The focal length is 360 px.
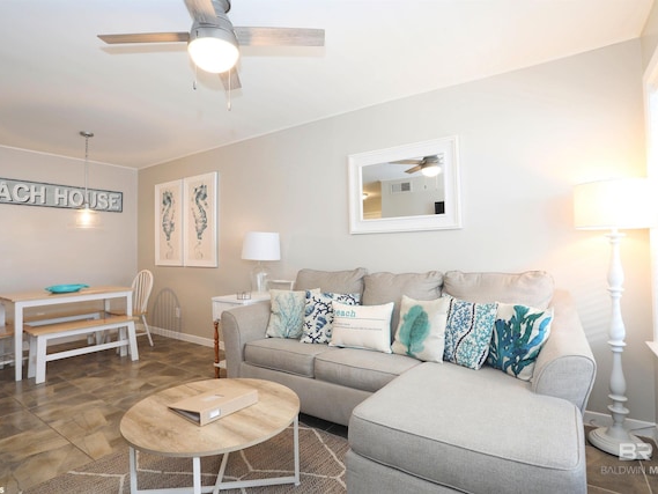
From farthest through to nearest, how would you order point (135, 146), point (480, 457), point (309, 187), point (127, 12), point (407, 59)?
point (135, 146) → point (309, 187) → point (407, 59) → point (127, 12) → point (480, 457)

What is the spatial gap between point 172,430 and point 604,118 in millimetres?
2911

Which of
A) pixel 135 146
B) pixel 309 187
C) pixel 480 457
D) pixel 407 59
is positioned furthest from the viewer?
pixel 135 146

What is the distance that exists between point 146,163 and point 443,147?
418 cm

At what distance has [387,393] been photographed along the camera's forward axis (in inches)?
63.2

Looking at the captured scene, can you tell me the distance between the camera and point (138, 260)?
5308 mm

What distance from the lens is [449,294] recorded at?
2.43 m

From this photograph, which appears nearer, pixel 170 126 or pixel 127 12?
pixel 127 12

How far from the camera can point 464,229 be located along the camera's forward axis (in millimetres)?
2690

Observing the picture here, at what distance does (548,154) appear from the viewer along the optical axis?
2397 mm

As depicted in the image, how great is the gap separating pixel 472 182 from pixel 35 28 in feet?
9.54

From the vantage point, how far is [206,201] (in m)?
4.38

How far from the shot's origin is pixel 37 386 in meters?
3.04

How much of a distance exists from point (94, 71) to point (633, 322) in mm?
3867

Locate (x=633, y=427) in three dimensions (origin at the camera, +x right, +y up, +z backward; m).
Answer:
(1.80, -1.07, -2.12)

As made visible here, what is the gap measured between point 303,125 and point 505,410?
9.77ft

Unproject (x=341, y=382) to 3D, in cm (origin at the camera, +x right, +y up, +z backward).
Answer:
(8, -82, -216)

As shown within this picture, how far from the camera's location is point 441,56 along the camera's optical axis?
7.72 feet

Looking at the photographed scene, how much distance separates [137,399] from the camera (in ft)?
9.11

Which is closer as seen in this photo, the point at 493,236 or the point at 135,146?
the point at 493,236

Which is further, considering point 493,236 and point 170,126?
point 170,126

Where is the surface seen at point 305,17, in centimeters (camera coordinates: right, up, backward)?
(-13, 126, -196)

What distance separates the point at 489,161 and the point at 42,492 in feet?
10.6
